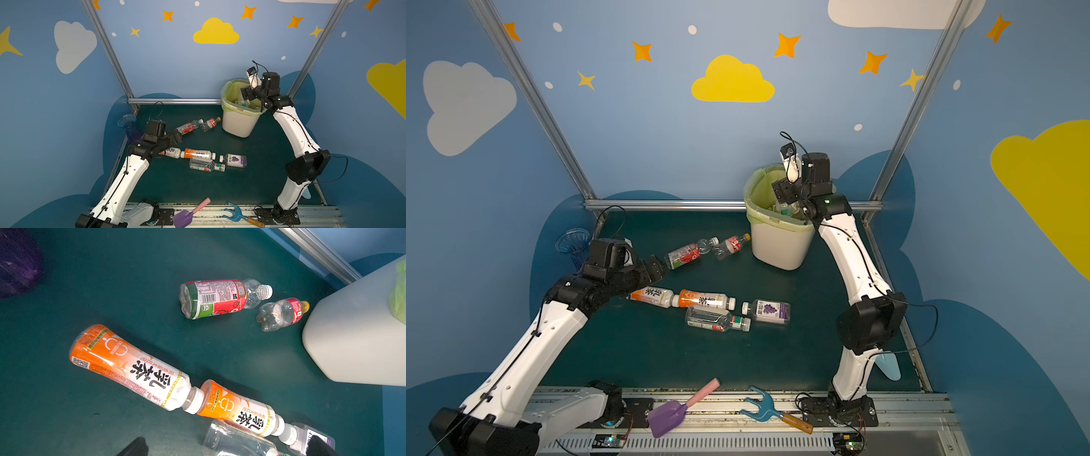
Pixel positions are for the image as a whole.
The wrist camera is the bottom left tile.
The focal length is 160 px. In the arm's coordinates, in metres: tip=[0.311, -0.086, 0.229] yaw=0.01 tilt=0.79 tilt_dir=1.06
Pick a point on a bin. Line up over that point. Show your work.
Bin: pixel (373, 342)
Spot straight below the gripper: (174, 405)
Offset right in the image ≈ 0.337 m
Offset up in the image ≈ 0.102 m
Image right, in the arm's axes = (cos(yaw), sin(yaw)) = (cos(0.01), sin(0.01)) = (1.000, 0.010)
Image up, in the arm's axes = (-sin(yaw), cos(yaw)) = (-0.010, 1.000)
Move = offset right × image right + offset up × image up = 0.337 × (1.000, 0.010) + 0.102 × (-0.010, 1.000) = (0.336, 0.105) m
Target = tip + move = (0.311, -0.086) + (0.336, 0.105) = (0.647, 0.019) m
Distance to move = √(0.336² + 0.105²) = 0.352 m
Lined up before the move (within 0.02 m)? 0.352 ≥ 0.02, so no
